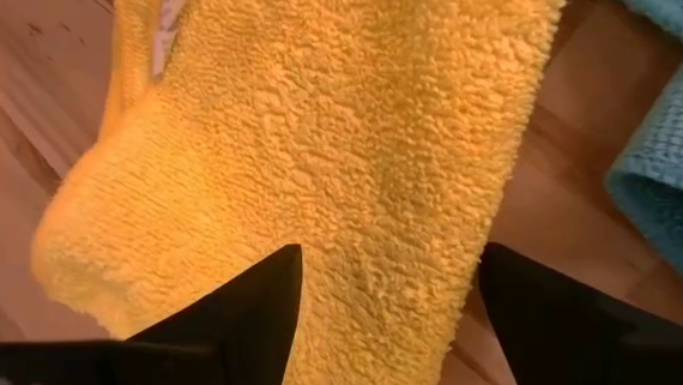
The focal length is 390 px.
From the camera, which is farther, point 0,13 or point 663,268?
point 0,13

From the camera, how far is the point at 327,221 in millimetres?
116

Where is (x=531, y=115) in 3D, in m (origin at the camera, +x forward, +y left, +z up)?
(0.097, -0.049, 0.020)

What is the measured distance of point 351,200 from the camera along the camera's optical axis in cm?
11.2

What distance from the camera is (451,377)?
4.30 inches

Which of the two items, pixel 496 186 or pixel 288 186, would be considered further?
pixel 288 186

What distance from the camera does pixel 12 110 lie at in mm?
207

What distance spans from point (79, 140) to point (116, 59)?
2.04 inches

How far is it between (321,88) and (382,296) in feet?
0.20

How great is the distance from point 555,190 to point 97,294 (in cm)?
14.8

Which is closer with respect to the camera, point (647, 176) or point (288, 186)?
point (647, 176)

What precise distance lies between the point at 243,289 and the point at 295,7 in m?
0.08

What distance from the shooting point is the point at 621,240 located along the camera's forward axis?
0.292ft

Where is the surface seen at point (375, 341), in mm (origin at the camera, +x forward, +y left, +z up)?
(109, -10, -42)

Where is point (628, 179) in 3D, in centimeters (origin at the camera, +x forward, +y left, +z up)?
(8.3, -6.4, 0.3)

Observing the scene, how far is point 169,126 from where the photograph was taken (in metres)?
0.14

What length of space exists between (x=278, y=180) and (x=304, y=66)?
35 mm

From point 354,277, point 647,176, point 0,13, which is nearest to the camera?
point 647,176

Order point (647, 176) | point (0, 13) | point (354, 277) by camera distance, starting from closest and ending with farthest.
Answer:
1. point (647, 176)
2. point (354, 277)
3. point (0, 13)

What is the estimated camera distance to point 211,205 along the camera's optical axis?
0.13 metres

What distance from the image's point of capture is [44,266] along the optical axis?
0.454ft

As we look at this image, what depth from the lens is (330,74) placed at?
11.3 cm
